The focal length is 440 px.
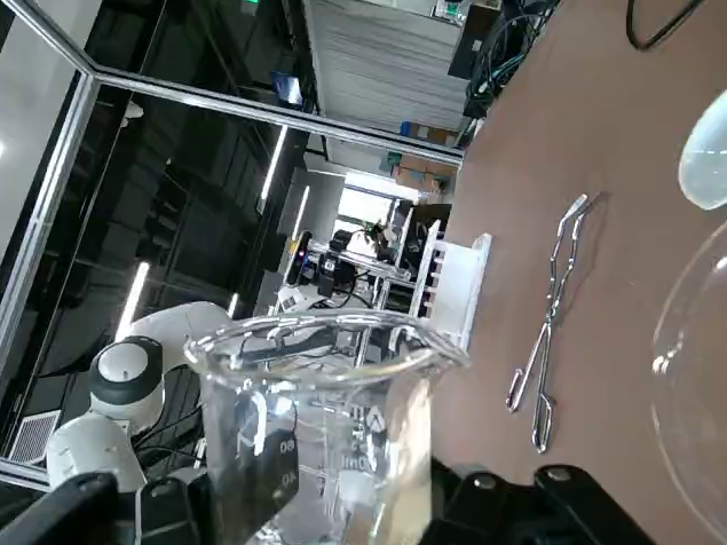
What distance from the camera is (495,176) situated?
82.1 centimetres

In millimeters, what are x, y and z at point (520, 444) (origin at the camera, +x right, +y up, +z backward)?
(152, -167, -425)

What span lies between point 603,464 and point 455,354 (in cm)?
23.6

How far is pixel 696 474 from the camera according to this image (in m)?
0.218

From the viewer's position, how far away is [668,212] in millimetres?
289

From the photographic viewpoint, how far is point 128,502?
9.7 centimetres

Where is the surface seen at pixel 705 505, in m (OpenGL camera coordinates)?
(0.162, -0.110, -0.208)

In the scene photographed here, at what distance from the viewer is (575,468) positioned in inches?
3.91

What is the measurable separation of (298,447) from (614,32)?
0.522 metres

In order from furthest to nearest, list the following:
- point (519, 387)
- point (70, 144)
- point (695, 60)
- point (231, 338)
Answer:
point (70, 144), point (519, 387), point (695, 60), point (231, 338)

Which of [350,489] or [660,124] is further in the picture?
[660,124]

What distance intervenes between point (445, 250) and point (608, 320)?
0.444m

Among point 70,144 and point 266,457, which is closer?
point 266,457

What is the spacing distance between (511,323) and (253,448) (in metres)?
0.471

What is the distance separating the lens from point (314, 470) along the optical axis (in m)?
0.114

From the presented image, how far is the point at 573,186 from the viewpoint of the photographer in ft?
1.496

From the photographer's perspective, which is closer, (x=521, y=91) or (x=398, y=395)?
(x=398, y=395)

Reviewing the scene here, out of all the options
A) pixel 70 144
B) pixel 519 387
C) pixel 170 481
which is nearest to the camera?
pixel 170 481

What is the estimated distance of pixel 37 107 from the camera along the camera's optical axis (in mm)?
2251

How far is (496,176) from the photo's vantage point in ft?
2.661

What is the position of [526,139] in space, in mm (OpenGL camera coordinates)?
(249, 204, -677)

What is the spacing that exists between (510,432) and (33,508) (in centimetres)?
44.5

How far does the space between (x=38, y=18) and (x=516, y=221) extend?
1.188 meters
